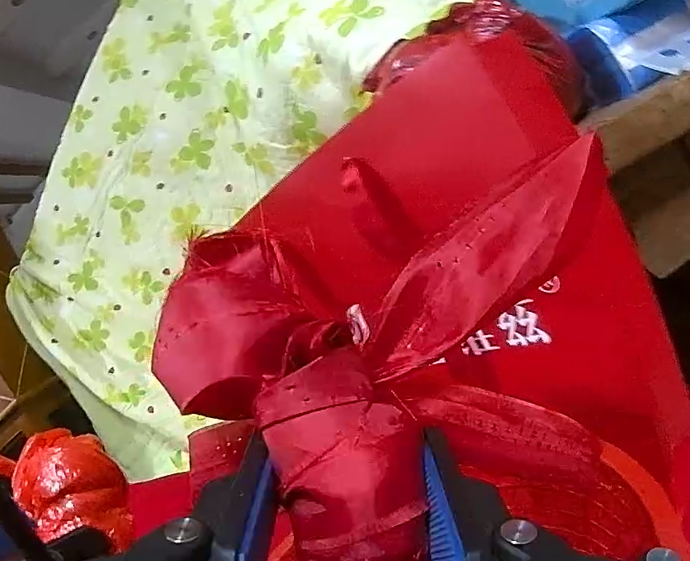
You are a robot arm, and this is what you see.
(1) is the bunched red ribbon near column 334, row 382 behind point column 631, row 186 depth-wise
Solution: No.
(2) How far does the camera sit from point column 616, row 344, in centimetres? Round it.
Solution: Roughly 25 centimetres from the viewpoint.
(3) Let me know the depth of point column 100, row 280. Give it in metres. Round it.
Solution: It's roughly 1.23 metres from the lens.
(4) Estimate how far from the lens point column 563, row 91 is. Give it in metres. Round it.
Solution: Approximately 0.37 metres.
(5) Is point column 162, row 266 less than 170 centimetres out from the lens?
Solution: Yes.
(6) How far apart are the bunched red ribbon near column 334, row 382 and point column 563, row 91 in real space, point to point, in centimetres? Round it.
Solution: Looks like 37 centimetres.
